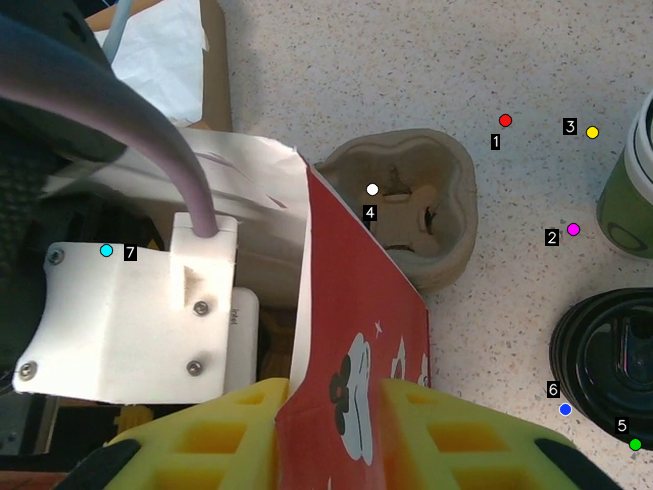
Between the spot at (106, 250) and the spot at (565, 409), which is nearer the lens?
spot at (106, 250)

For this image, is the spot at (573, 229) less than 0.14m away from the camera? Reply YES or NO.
NO

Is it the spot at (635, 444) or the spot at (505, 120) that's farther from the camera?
spot at (505, 120)

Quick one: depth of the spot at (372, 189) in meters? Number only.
0.303

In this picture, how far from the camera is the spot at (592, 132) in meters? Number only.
0.324

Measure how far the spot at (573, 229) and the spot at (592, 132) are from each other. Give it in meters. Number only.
0.086

